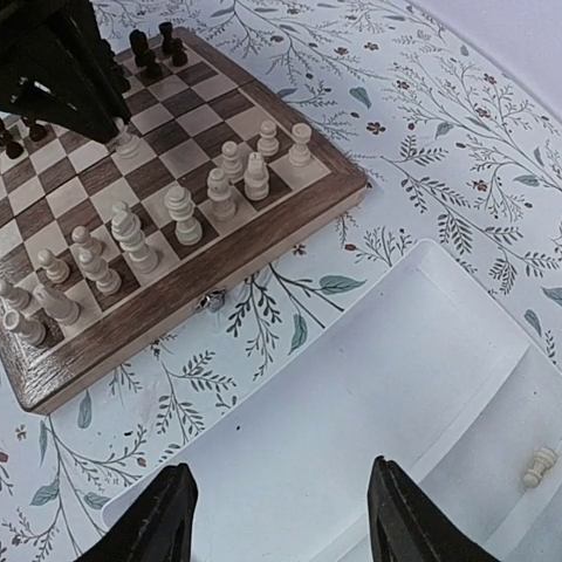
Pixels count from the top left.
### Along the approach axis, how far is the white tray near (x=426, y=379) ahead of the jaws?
12.9 cm

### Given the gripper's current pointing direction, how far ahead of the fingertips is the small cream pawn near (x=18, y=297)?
14.1 cm

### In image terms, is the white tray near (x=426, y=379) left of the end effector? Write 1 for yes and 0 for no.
0

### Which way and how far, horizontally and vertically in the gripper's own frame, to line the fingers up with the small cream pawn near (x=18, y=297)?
17.1 cm left; 2.3 cm down

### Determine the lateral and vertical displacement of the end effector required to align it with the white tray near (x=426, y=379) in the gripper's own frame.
10.0 cm right; 7.7 cm down

